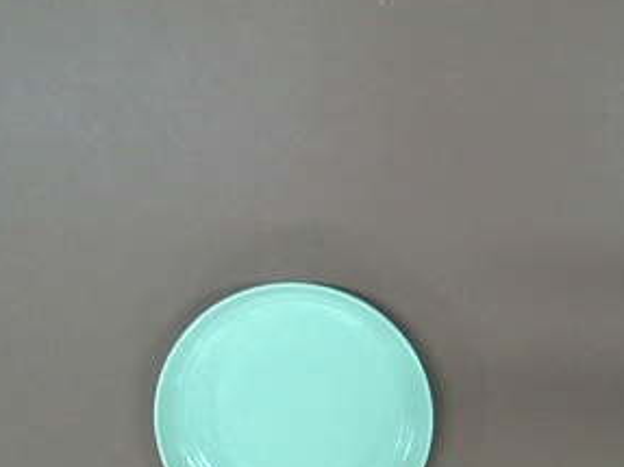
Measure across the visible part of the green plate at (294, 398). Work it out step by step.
True size ≈ 19.9 cm
Opposite edges: (155, 417), (431, 417)
Apparent size = 431 − 155 = 276 px
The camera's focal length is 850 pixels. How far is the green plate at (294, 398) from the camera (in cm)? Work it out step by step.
Distance from the camera = focal length × true size ÷ apparent size = 850 × 19.9 ÷ 276 = 61.3 cm
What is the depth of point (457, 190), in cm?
61.2
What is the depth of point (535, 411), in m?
0.633
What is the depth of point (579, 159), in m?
0.611
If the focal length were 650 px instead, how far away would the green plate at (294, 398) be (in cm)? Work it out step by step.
Distance from the camera = focal length × true size ÷ apparent size = 650 × 19.9 ÷ 276 = 46.9 cm
